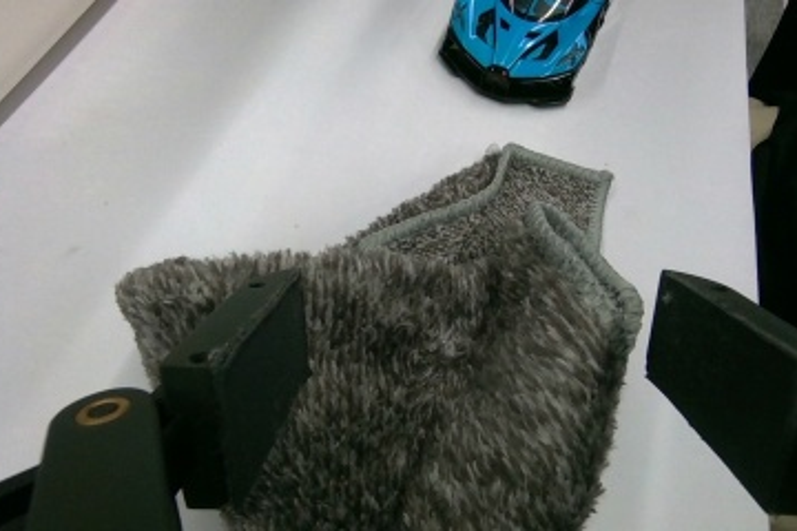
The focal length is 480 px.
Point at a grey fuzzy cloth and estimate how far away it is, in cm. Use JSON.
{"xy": [472, 310], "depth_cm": 14.5}
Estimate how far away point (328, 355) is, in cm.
12.0
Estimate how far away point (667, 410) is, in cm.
16.6
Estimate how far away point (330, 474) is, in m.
0.11
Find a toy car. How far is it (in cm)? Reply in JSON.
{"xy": [519, 40], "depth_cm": 21.7}
